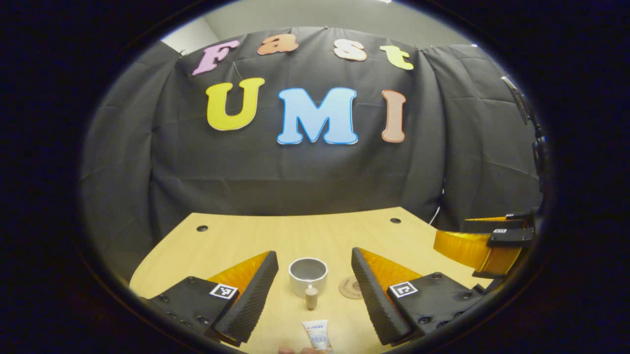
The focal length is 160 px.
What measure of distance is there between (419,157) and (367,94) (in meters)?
0.426

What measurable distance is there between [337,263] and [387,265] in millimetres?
403

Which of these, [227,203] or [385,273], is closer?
[385,273]

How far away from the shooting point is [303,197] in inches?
28.46

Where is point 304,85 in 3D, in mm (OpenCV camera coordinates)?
(-42, -476, 561)

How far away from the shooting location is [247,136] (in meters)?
0.617

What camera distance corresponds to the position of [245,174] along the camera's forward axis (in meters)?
0.660

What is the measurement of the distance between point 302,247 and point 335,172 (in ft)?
1.282

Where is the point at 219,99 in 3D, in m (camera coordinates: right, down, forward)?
(-0.436, -0.428, 0.527)

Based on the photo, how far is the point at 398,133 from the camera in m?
0.658

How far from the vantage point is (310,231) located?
0.620 m

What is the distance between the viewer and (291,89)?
22.68 inches

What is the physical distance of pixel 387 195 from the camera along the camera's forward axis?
74.7cm

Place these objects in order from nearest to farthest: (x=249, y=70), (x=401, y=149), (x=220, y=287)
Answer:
1. (x=220, y=287)
2. (x=249, y=70)
3. (x=401, y=149)

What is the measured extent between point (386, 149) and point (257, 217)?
2.392 feet

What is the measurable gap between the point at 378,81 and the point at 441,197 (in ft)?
2.535

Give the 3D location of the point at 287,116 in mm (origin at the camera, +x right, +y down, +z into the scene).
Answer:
(-117, -317, 613)

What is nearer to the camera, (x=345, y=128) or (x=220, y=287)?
(x=220, y=287)

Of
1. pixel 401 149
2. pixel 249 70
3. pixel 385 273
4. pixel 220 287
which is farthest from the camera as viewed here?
pixel 401 149

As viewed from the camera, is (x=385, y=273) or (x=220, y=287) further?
(x=385, y=273)

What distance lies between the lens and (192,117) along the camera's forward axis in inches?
21.23

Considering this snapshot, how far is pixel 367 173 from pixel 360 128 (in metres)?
0.245

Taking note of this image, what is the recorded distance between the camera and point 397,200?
0.750 m
